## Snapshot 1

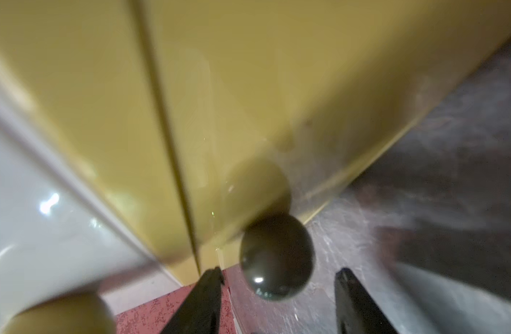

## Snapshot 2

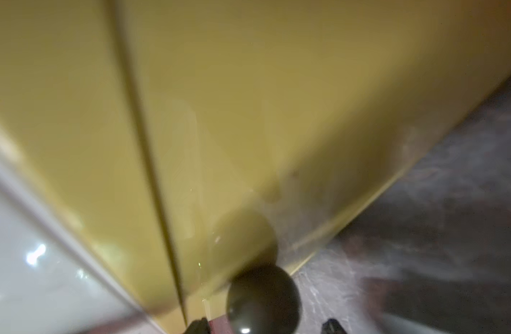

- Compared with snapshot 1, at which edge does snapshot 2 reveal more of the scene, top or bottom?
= top
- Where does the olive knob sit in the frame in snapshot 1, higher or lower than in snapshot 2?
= higher
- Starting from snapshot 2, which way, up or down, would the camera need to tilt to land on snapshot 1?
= down
